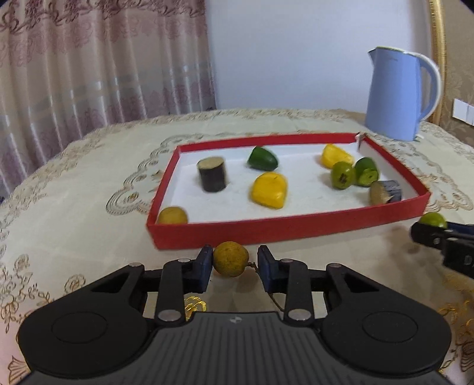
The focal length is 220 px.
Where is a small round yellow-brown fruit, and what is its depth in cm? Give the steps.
Location: (231, 256)
Opposite edges: (229, 276), (232, 241)
Apparent size = √((232 - 229)² + (276 - 241)²) = 35 px
True size ≈ 2.3 cm
Distance = focal length × true size / apparent size = 220 × 2.3 / 35 = 14.5 cm
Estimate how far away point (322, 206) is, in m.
0.237
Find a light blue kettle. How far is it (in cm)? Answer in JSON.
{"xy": [394, 115], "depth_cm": 40.2}
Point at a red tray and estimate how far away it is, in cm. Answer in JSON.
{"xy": [190, 235], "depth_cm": 18.5}
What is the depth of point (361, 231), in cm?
19.8
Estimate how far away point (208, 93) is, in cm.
129.0
